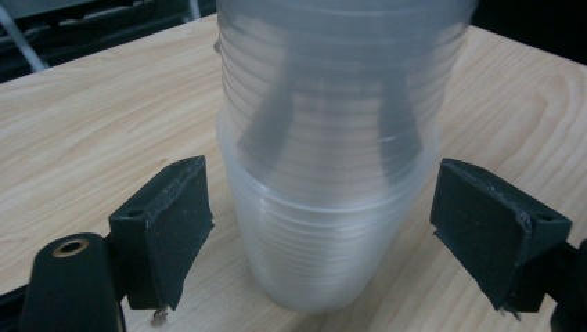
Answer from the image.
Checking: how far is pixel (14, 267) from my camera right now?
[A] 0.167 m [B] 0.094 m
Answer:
[A] 0.167 m
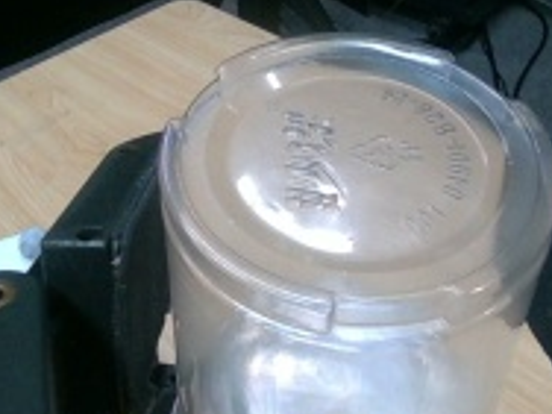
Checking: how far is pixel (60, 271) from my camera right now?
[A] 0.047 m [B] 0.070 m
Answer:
[B] 0.070 m
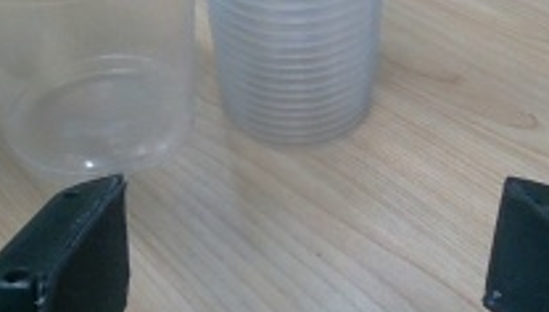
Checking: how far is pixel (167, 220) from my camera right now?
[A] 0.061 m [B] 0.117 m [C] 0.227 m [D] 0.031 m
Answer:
[C] 0.227 m
